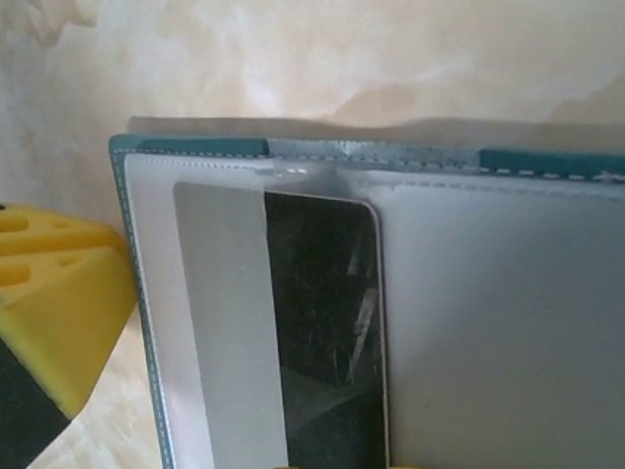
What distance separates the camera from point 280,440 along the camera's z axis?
0.12m

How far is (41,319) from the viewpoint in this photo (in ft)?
0.42

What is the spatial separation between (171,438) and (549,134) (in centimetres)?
12.7

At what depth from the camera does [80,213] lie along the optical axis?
7.28 inches

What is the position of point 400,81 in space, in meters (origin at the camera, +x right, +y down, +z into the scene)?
(0.013, -0.022, 0.086)

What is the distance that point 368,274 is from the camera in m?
0.09

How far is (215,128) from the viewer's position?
0.400ft

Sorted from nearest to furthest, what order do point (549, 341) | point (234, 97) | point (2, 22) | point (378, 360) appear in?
point (549, 341)
point (378, 360)
point (234, 97)
point (2, 22)

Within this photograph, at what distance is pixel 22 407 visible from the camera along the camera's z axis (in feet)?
0.43

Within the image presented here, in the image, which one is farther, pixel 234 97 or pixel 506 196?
pixel 234 97

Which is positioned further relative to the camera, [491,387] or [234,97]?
[234,97]

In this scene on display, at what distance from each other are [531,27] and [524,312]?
3.5 centimetres

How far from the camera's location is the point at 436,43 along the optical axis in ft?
0.26

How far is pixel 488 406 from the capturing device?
8.0 centimetres

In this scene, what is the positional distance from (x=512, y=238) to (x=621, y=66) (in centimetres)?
2.3

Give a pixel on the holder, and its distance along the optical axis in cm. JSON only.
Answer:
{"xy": [577, 360], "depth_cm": 6.9}

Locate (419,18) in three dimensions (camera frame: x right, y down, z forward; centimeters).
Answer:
(1.5, -3.0, 8.1)

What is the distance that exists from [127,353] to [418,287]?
0.13 m
